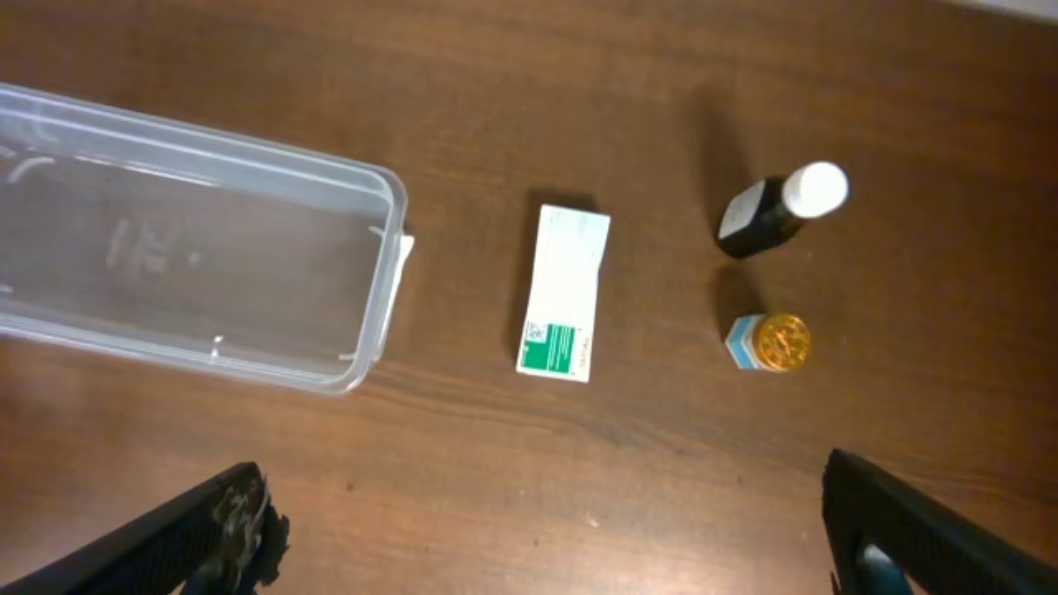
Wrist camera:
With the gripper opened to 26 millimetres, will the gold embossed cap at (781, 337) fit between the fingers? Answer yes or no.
No.
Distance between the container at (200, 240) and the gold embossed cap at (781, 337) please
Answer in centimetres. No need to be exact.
Roughly 42 centimetres.
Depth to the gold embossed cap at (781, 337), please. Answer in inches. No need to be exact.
Roughly 14 inches from the viewpoint.
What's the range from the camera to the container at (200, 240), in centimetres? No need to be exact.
That's 39 centimetres.
